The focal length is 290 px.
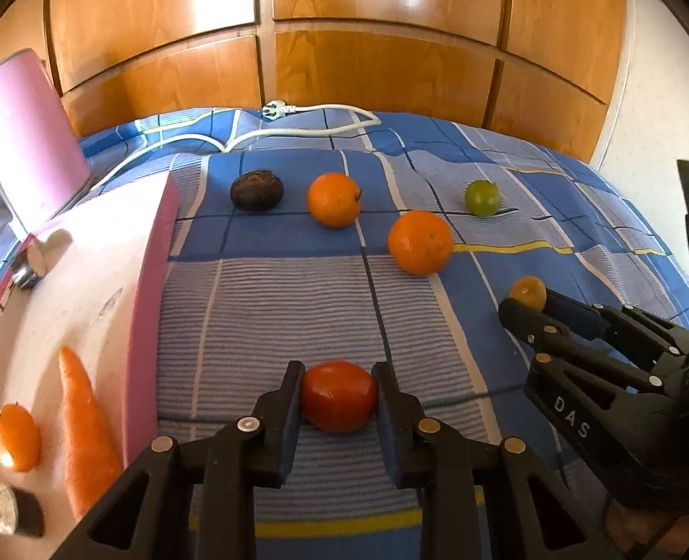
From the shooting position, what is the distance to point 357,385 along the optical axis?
0.101 metres

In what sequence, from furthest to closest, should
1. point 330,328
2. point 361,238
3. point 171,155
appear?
1. point 171,155
2. point 361,238
3. point 330,328

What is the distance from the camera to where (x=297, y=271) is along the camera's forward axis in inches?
6.78

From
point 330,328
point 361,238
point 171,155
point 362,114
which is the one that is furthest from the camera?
point 362,114

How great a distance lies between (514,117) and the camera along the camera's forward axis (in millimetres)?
422

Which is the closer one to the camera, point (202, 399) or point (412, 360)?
point (202, 399)

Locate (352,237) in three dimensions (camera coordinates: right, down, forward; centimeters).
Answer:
(0.5, -3.0, 19.8)

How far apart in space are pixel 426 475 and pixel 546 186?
378 mm

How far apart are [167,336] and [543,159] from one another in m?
0.540

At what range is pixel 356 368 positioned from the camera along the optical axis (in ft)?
0.352

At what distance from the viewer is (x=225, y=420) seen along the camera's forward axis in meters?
0.106

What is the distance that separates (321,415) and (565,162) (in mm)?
591

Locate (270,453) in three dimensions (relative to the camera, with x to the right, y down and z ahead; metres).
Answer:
(-0.021, 0.049, 0.069)

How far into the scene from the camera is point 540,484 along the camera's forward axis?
47 mm

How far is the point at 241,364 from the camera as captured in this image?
0.127 m

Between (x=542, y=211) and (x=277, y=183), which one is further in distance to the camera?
(x=542, y=211)

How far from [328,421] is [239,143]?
26.2cm

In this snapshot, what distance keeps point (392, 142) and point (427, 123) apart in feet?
0.407

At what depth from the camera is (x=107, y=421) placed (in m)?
0.091

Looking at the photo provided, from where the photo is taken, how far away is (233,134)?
12.84 inches

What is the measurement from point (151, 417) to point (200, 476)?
54 mm

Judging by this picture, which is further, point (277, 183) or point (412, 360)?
point (277, 183)

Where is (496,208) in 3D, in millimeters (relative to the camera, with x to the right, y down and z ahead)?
(133, -63, 222)
